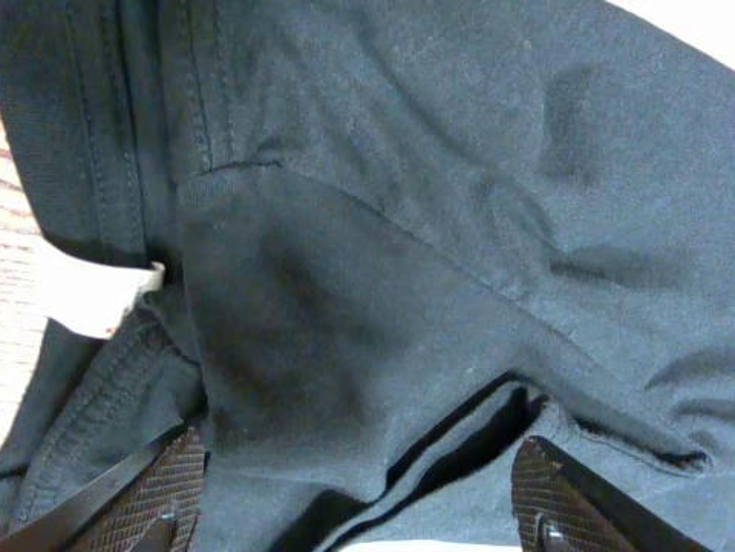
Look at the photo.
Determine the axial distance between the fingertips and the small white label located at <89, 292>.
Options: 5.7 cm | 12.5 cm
5.7 cm
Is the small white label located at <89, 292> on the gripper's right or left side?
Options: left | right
left
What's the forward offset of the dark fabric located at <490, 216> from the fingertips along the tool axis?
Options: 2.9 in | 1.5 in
2.9 in
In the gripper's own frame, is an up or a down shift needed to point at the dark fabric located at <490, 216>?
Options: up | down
up
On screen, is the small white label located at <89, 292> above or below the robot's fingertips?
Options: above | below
above
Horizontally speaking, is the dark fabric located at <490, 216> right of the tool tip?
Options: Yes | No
Yes
